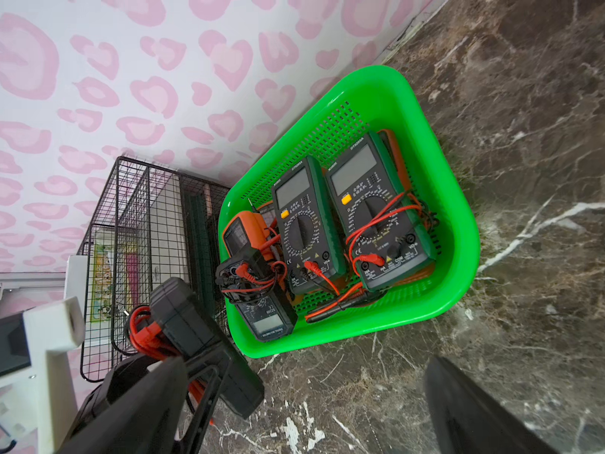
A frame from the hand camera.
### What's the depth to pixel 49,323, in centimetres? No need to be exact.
Close to 16 cm.

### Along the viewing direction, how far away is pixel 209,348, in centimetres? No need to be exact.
About 19 cm from the camera.

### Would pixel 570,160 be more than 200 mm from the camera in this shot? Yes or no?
yes

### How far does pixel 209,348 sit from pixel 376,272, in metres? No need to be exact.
About 0.17 m.

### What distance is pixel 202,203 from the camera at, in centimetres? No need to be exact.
I'd estimate 54 cm.

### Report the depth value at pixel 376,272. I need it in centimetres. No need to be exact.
Maybe 27 cm.

